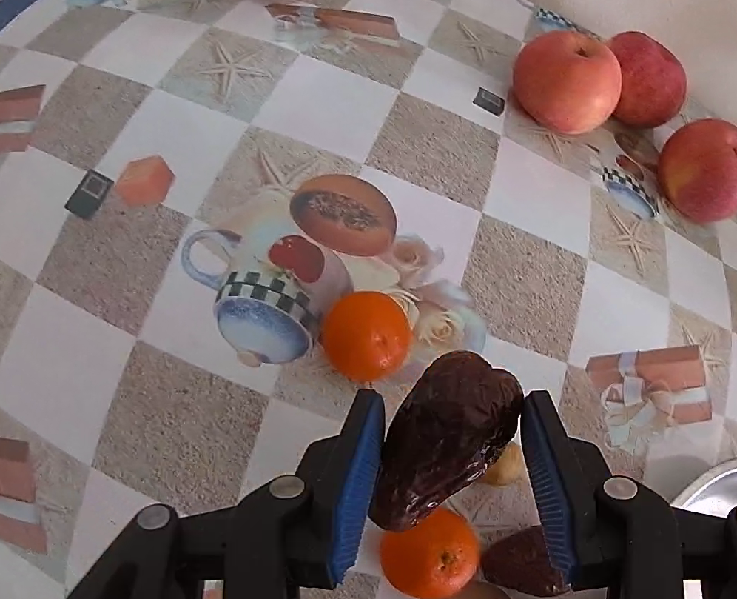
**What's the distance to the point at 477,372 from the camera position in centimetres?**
11.9 centimetres

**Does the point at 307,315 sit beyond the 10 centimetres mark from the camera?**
yes

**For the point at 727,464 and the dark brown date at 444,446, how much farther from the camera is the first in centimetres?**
7.2 centimetres

